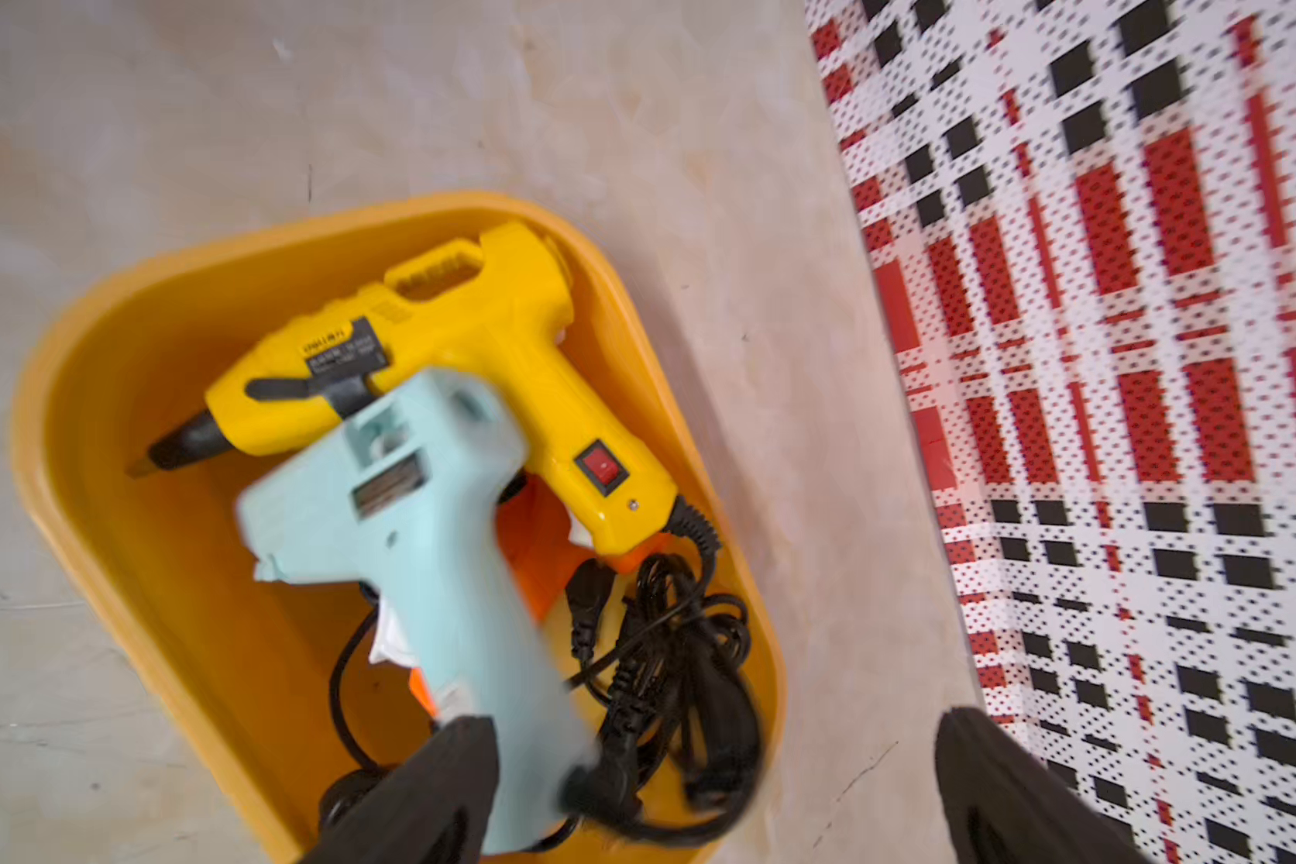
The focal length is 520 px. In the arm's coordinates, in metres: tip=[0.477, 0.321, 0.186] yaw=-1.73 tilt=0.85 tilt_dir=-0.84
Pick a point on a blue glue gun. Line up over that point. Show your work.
Blue glue gun: pixel (412, 516)
Where the gripper would land: (489, 632)
Error right in the image ≈ -0.043 m
Error up in the image ≈ 0.042 m
Image right, in the arm's axes = (cos(yaw), sin(yaw)) = (cos(-1.73), sin(-1.73)) = (-0.159, -0.987)
Image up, in the arm's axes = (-sin(yaw), cos(yaw)) = (0.987, -0.159)
Move = error right × image right + error up × image up = -0.043 × (-0.159, -0.987) + 0.042 × (0.987, -0.159) = (0.048, 0.036) m
Target = tip + move = (0.477, 0.321) + (0.048, 0.036) = (0.525, 0.357) m
Distance to move = √(0.048² + 0.036²) = 0.060 m
Lined up before moving (within 0.02 m)? 0.060 ≥ 0.02, so no
